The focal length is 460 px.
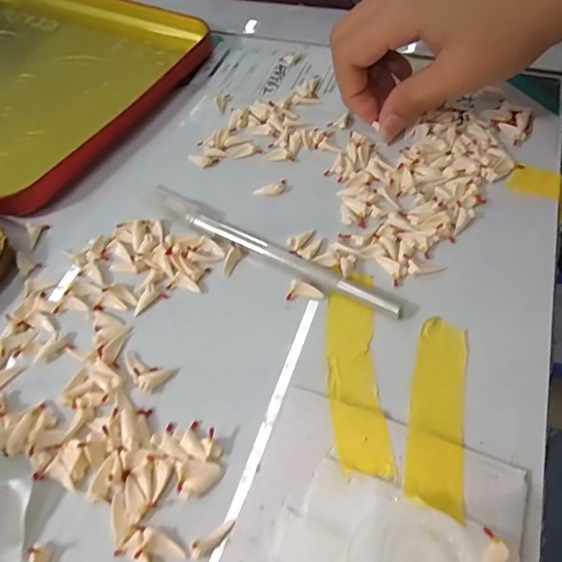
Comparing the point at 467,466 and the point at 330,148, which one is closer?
the point at 467,466

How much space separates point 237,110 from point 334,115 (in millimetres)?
61

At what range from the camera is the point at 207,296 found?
0.719 feet

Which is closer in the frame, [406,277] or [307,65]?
[406,277]

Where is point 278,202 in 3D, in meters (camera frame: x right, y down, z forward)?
(-0.001, -0.042, 0.249)

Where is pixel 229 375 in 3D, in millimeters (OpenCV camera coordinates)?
(-22, 40, 197)

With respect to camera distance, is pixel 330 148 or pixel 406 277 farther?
pixel 330 148

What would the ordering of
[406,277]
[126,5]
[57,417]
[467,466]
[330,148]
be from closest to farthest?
[467,466] → [57,417] → [406,277] → [330,148] → [126,5]

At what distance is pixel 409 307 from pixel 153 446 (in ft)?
0.398

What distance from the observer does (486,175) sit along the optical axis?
0.243 m

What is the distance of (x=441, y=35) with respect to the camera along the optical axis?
0.217 meters

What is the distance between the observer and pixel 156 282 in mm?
222

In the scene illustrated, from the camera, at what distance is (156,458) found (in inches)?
6.87

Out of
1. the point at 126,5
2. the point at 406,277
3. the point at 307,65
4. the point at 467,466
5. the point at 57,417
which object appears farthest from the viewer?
the point at 126,5

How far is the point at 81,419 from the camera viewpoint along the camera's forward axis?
0.608ft

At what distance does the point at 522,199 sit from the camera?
0.237m

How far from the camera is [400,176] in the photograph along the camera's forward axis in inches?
9.69

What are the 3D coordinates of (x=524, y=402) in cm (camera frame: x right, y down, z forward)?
(9.5, 4.8, 18.2)

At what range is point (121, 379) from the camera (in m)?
0.193

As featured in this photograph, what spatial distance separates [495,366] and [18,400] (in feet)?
0.656

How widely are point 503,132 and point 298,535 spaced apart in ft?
0.766

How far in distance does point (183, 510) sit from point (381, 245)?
0.140m

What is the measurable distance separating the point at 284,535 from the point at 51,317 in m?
0.141
